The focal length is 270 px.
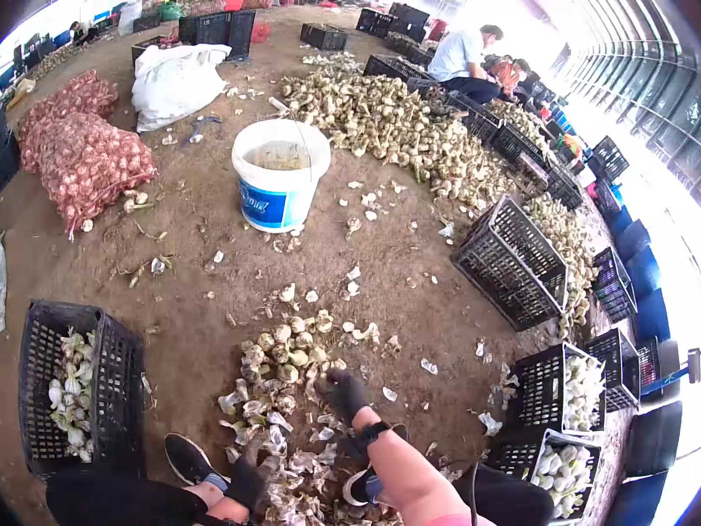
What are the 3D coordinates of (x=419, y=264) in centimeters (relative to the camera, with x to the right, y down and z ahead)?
(23.3, 0.3, 89.4)

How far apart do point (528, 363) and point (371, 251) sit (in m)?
0.705

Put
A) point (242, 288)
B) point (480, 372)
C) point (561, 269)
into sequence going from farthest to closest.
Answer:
point (561, 269) → point (480, 372) → point (242, 288)

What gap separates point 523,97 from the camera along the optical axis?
2.009 metres

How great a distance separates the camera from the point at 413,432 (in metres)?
0.622

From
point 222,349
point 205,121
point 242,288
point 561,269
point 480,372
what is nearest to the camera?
point 222,349

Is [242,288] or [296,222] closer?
[242,288]

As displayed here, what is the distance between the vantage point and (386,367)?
0.693m

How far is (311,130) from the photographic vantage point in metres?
0.669

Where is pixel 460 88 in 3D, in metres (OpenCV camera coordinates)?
(0.852, -1.354, 1.635)

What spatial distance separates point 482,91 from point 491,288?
5.465 ft

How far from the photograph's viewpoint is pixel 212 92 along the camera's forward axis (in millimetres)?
997

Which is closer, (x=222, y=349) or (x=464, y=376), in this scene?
(x=222, y=349)

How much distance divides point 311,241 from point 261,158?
30.9cm

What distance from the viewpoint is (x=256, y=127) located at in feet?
2.144

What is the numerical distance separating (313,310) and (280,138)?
50.3 cm

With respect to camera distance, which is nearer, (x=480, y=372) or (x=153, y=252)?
(x=153, y=252)

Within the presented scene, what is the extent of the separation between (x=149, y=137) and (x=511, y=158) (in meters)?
2.231

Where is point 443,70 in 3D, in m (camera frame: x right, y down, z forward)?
(0.697, -1.431, 1.544)

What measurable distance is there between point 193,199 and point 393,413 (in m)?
0.890

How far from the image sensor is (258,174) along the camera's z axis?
609mm

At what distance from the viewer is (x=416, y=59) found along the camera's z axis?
2.205 m

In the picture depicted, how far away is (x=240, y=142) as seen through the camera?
24.12 inches
